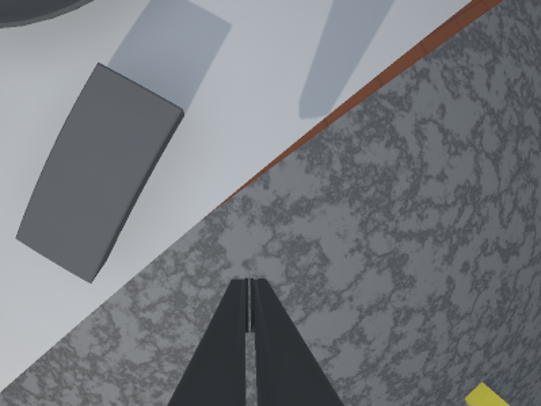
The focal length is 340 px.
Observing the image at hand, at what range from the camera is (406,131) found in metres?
0.906

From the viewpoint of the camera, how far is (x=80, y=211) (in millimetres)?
146

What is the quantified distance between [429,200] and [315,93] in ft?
2.937

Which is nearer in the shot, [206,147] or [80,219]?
[80,219]

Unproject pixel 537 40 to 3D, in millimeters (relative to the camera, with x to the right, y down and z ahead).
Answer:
(1158, -684, 1001)

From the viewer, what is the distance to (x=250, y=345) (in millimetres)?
911

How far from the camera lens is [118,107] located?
0.466 feet

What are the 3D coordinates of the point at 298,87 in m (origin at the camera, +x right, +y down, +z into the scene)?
(0.018, -0.071, 0.199)

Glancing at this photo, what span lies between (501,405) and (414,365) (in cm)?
58.7

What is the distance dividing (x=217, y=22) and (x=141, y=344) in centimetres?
89.1

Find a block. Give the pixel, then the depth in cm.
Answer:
(96, 171), 14.5 cm

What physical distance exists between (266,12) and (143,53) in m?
0.080

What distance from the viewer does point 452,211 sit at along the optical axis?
99.7cm

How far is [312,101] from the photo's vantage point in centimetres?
20.2

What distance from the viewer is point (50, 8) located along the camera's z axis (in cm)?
13.8

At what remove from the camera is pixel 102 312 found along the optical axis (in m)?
0.796
